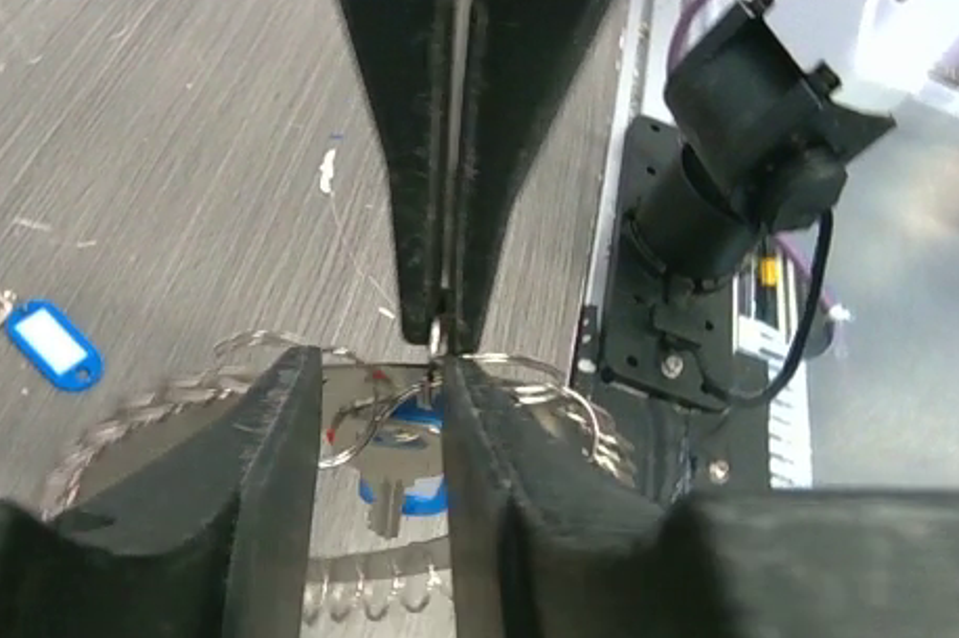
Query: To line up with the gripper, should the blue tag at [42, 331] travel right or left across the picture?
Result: right
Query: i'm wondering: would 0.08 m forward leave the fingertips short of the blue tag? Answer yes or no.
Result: yes
